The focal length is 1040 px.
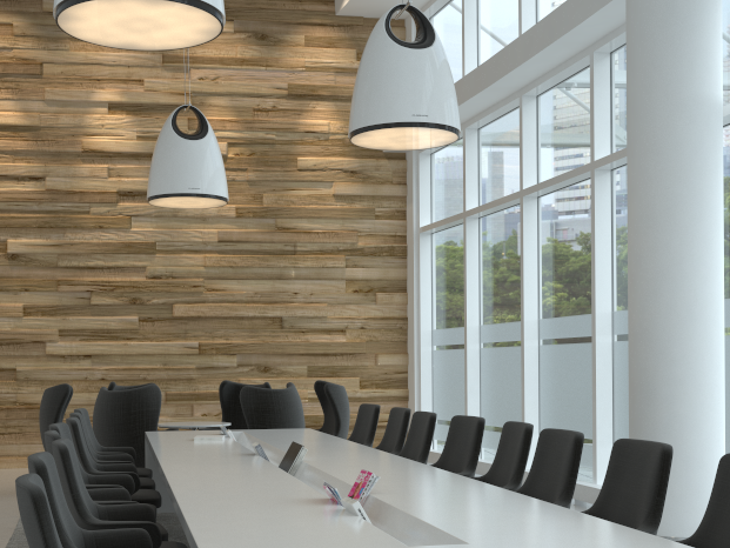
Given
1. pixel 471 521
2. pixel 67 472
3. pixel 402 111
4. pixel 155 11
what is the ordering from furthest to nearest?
pixel 402 111 > pixel 155 11 > pixel 67 472 > pixel 471 521

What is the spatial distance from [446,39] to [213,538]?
38.0 ft

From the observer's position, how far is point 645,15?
7656 mm

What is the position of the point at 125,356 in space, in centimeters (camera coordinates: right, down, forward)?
(-322, 111, 1381)

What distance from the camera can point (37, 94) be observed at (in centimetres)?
1388

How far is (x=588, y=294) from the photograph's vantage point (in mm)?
10333

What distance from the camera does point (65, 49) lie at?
45.9 feet

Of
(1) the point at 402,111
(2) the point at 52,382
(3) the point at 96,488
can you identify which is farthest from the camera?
(2) the point at 52,382

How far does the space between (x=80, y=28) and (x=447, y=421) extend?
9.23 meters

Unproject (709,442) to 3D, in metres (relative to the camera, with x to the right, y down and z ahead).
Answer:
(2.39, 1.18, 7.30)

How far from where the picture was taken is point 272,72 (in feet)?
47.7

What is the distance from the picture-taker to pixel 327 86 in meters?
14.7

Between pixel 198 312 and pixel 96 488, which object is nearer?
pixel 96 488

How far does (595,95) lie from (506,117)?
239 cm

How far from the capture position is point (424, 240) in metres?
14.4

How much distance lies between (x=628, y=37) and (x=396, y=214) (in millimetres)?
7105

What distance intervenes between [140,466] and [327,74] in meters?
6.98

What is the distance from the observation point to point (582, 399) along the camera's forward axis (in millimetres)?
10363

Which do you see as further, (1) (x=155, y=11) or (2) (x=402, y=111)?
(2) (x=402, y=111)

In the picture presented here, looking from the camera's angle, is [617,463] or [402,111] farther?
[402,111]

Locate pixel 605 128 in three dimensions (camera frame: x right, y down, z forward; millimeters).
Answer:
(2238, -1338, 10010)

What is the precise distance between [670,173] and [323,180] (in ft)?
24.9

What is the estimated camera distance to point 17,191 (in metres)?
13.7
